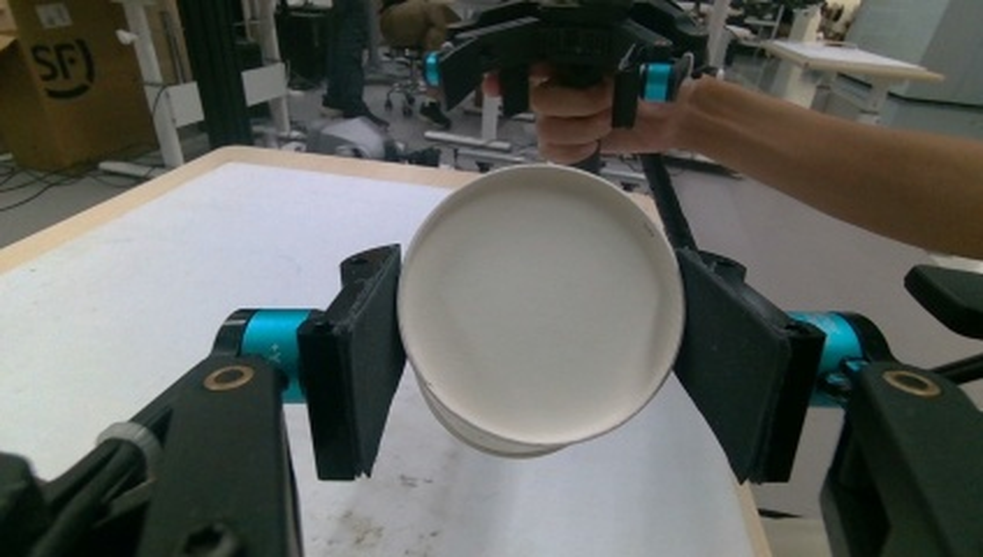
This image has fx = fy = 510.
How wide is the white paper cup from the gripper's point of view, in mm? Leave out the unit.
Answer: 50
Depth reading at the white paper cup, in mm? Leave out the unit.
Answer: 92
